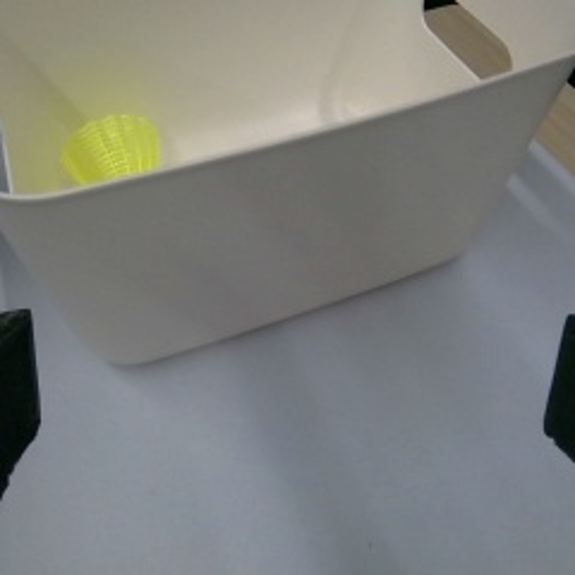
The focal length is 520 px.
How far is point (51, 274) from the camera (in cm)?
19.9
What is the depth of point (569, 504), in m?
0.24
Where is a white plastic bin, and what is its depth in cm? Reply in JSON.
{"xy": [346, 144], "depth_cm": 18.6}
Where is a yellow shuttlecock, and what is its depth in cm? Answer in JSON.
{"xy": [113, 149], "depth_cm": 33.7}
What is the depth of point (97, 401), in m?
0.28
